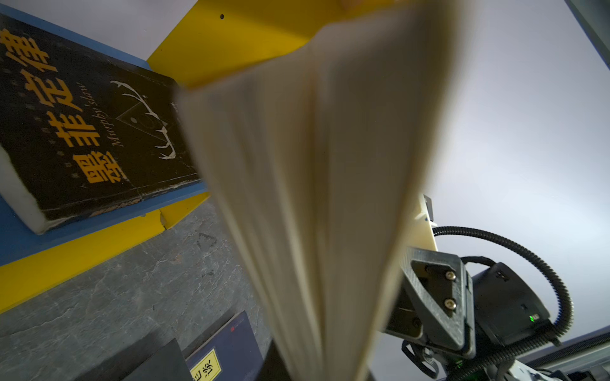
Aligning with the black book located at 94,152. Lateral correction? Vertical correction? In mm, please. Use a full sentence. The alignment correction needed for the black book located at 94,152 in the gripper's own frame is 164 mm left and 36 mm up.
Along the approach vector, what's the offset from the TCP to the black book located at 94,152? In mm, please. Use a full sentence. In the gripper's forward direction, the gap from the tips to the black book located at 94,152 measures 99 mm.
